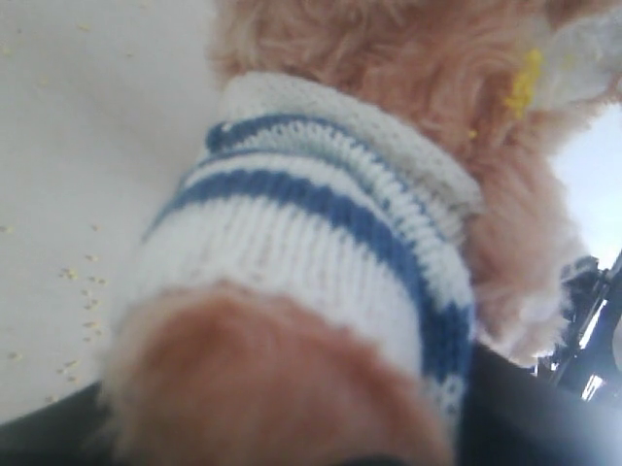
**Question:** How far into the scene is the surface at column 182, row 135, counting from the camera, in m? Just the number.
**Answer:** 0.216

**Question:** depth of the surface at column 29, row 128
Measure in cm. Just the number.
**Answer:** 15.8

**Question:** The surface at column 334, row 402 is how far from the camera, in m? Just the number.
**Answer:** 0.063

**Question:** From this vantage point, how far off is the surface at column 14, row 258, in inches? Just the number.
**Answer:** 6.1

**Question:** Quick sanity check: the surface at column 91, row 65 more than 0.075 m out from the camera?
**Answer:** yes

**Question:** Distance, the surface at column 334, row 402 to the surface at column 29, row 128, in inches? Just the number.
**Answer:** 5.7

